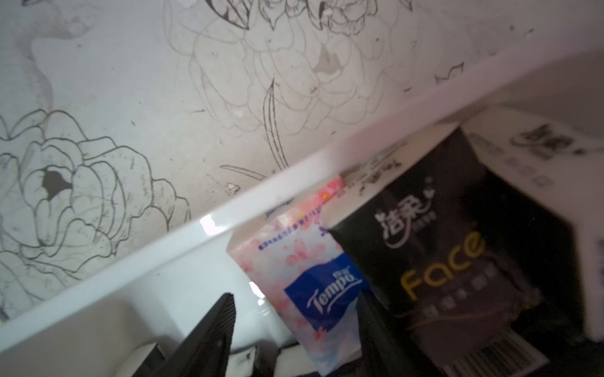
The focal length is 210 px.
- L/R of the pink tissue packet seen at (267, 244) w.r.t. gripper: left
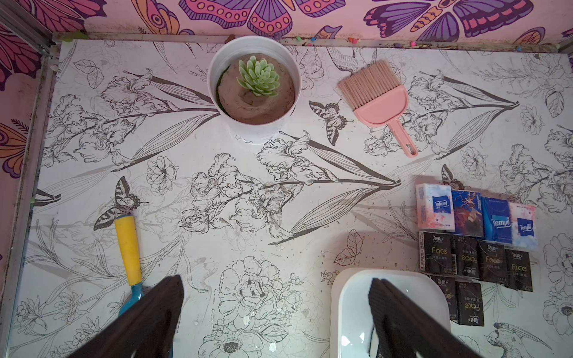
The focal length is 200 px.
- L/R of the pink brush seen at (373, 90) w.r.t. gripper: right
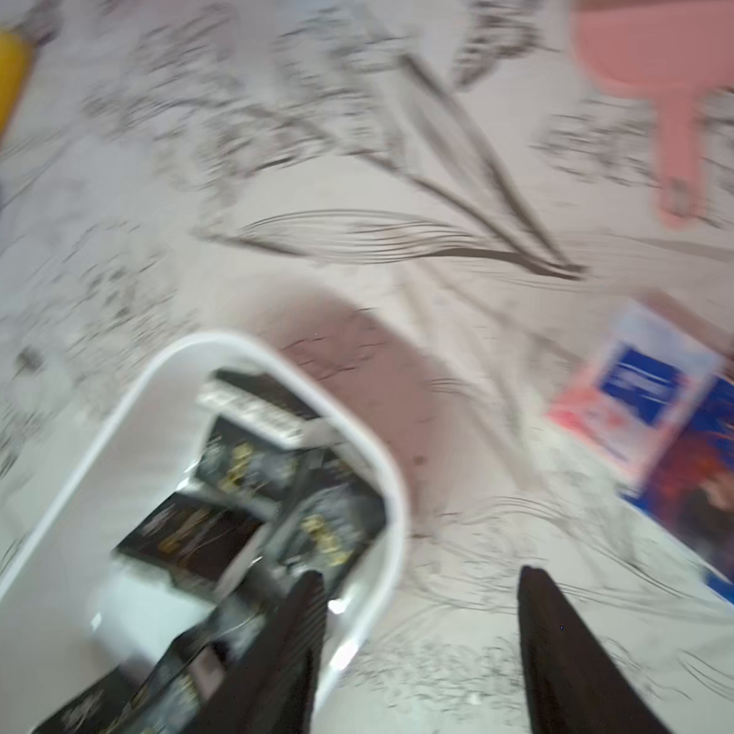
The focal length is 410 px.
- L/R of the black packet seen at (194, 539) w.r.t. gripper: left
